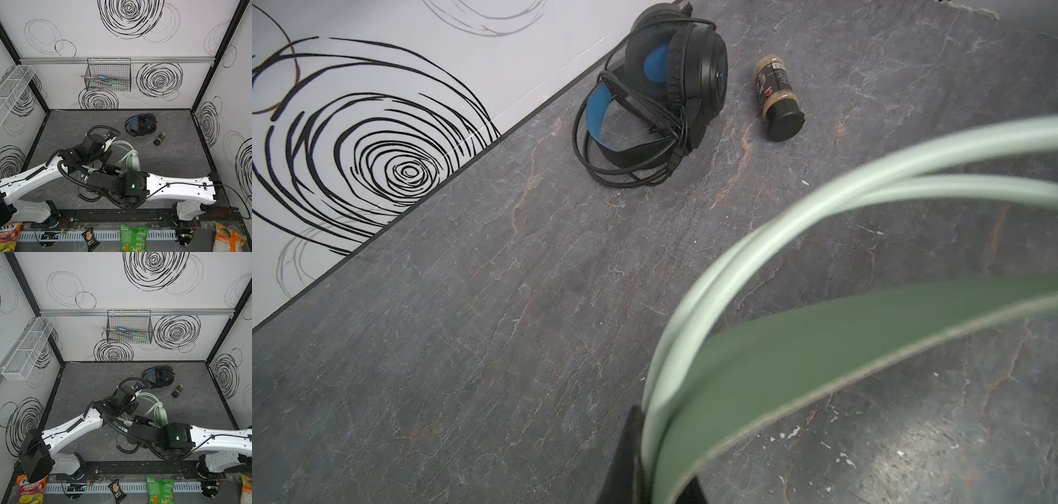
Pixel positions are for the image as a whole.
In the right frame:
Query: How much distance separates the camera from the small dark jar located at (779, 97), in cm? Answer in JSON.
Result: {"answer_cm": 33.4}
